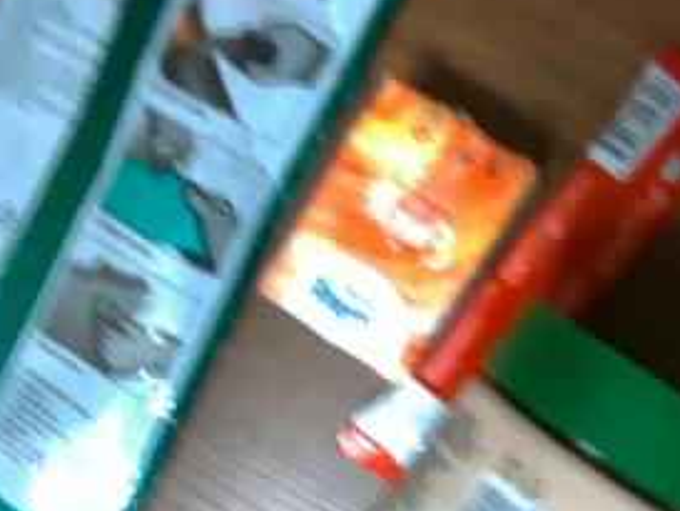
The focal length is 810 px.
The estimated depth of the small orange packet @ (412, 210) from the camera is 23.1 centimetres.
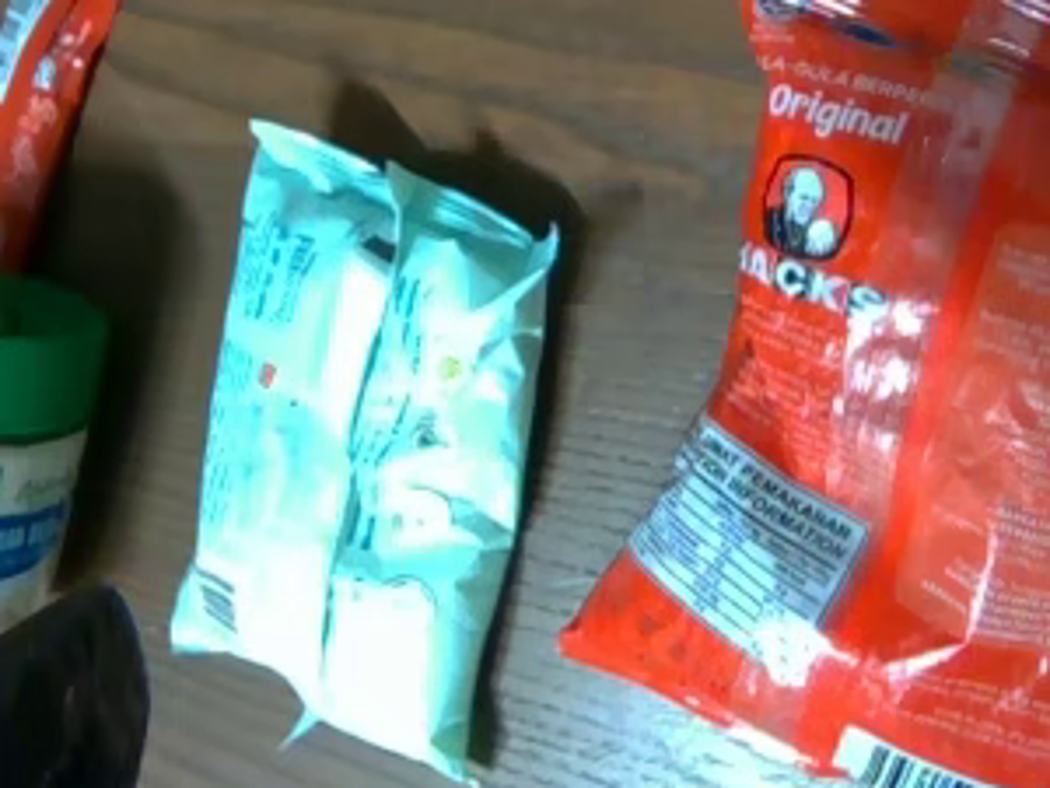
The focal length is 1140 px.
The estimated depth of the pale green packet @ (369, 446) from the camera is 23.5 centimetres.
